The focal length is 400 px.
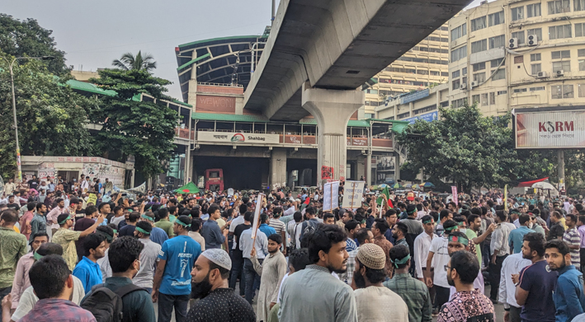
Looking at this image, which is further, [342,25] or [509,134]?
[509,134]

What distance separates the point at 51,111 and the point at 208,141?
15.4 metres

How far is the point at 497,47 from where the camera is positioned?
136ft

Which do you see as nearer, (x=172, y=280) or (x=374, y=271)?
(x=374, y=271)

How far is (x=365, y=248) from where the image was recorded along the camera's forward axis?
121 inches

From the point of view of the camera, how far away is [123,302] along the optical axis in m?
2.83

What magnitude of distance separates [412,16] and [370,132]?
28.2 meters

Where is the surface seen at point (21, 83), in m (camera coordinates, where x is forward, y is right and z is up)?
(23.40, -15.94, 4.57)

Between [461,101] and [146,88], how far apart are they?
35391 mm

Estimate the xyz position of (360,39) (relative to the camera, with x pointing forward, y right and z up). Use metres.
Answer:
(14.40, 2.46, 4.42)

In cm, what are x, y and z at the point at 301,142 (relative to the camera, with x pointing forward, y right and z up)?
(3875, 89, 186)

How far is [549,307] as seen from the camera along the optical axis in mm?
3889

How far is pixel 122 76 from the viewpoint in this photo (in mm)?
28177

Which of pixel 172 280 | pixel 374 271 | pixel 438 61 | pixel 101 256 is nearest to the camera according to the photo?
pixel 374 271

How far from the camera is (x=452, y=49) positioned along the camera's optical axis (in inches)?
1862

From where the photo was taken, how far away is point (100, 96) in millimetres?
33201

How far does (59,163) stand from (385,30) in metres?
20.0

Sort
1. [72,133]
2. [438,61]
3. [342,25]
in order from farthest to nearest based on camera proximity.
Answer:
1. [438,61]
2. [72,133]
3. [342,25]

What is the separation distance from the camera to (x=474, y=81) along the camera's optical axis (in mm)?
43914

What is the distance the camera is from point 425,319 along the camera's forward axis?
141 inches

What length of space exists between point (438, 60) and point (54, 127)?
68.2m

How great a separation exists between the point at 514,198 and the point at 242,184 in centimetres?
3292

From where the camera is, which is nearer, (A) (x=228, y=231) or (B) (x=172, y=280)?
(B) (x=172, y=280)
